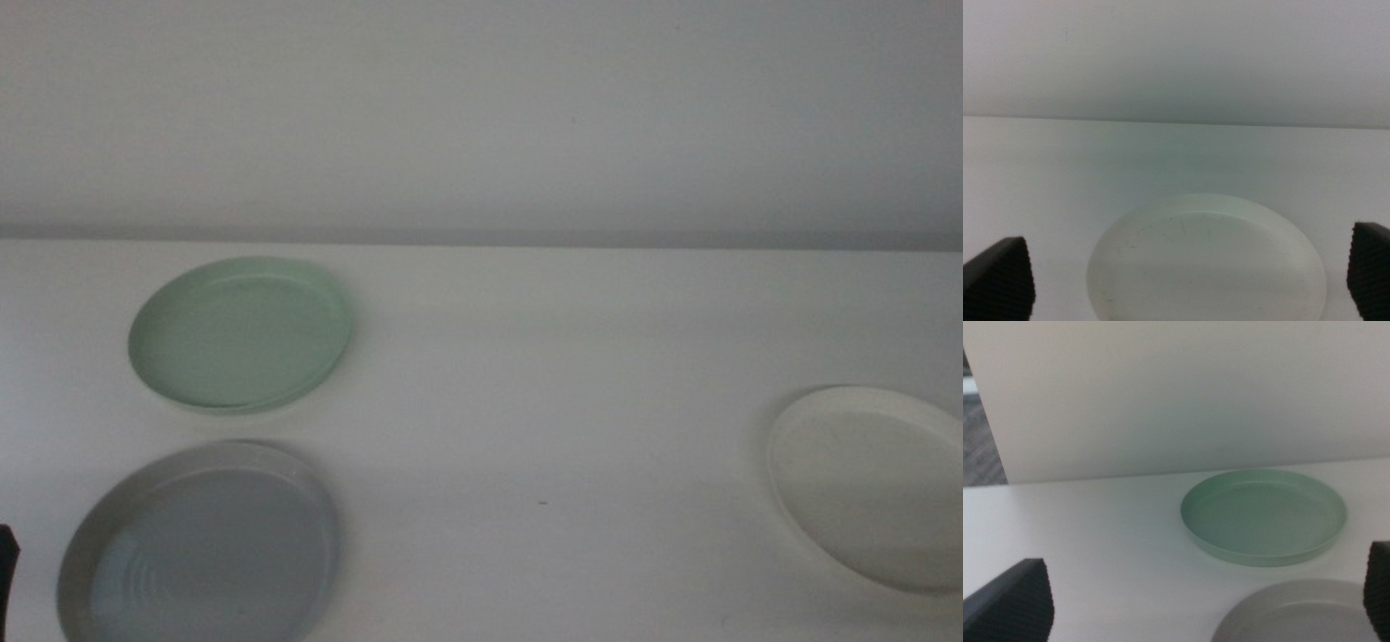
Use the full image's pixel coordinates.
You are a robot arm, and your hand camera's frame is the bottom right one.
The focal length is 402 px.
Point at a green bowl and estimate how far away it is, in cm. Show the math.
Location: (1263, 514)
Opposite edges: (1182, 518), (1347, 518)
Size in the image = 1347 - 1182 = 165 px
True size ≈ 18.9 cm
Depth = focal length × true size / size in the image = 402 × 18.9 / 165 = 46.0 cm
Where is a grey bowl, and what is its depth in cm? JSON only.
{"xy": [1297, 615], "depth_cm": 34.3}
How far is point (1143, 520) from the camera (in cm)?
48.6
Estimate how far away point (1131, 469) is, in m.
0.636
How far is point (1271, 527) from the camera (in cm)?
46.1
